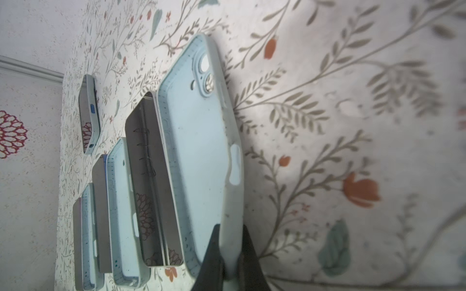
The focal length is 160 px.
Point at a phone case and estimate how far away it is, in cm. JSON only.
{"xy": [201, 141], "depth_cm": 12.0}
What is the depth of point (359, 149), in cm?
6.6
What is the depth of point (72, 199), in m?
0.397
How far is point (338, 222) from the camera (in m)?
0.069
